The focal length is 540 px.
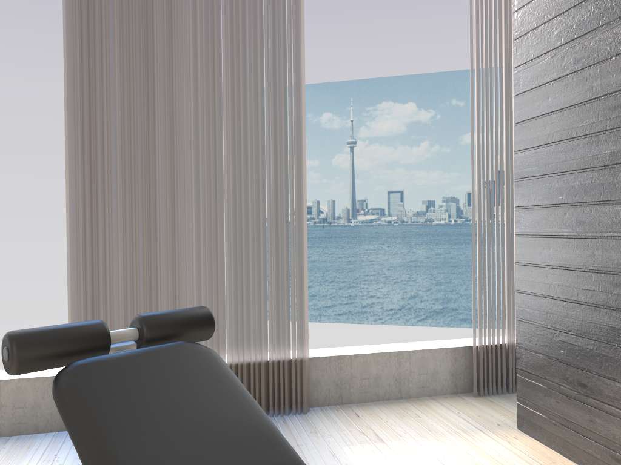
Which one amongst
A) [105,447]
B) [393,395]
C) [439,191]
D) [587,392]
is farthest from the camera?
[439,191]

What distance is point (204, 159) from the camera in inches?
101

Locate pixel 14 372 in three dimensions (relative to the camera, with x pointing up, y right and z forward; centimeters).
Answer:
(-25, -53, 97)

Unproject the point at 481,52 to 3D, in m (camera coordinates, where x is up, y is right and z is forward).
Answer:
(0.98, 0.93, 2.92)

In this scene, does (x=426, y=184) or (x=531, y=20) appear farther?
(x=426, y=184)

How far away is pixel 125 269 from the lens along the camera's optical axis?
2.49 metres

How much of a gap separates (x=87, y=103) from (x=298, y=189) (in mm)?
1055

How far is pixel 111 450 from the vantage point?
86 centimetres

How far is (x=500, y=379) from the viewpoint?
116 inches

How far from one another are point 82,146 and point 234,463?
6.34 ft

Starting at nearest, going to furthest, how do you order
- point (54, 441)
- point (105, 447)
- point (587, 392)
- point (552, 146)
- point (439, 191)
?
1. point (105, 447)
2. point (587, 392)
3. point (552, 146)
4. point (54, 441)
5. point (439, 191)

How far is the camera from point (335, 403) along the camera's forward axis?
9.22 ft

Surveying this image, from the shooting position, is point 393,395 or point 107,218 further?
point 393,395

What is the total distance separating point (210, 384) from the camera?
1.07 metres

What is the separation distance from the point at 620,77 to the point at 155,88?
193 cm

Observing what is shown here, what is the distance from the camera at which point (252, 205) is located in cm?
265

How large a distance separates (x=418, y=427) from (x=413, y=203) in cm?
2952

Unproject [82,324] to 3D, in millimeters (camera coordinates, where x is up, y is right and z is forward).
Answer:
(-183, -454, 1070)

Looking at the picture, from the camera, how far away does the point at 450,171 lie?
3077cm

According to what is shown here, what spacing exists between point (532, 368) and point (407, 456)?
0.67 m

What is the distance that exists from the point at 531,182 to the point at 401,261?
2966 cm

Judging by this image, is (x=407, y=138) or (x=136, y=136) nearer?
(x=136, y=136)

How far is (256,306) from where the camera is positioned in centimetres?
263
